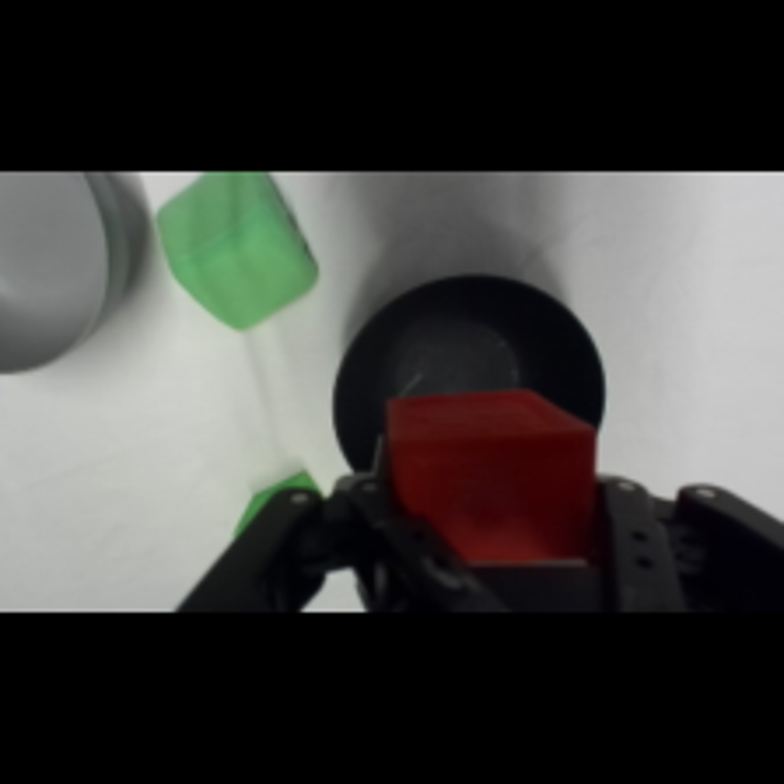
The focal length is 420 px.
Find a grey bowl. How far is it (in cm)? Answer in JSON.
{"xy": [54, 264], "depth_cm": 30.9}
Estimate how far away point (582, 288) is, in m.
0.303
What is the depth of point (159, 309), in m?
0.318
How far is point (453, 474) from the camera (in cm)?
10.8
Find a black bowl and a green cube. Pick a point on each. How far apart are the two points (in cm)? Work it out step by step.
Black bowl: pixel (372, 369), depth ≈ 30.6 cm
Green cube: pixel (236, 250), depth ≈ 26.1 cm
Difference across the image ≈ 10.8 cm
Depth difference = 30.6 - 26.1 = 4.5 cm
Straight-line distance = √(difference across the image² + depth difference²) = √(10.8² + 4.5²) = 11.7 cm
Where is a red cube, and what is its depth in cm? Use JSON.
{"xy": [491, 477], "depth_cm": 10.9}
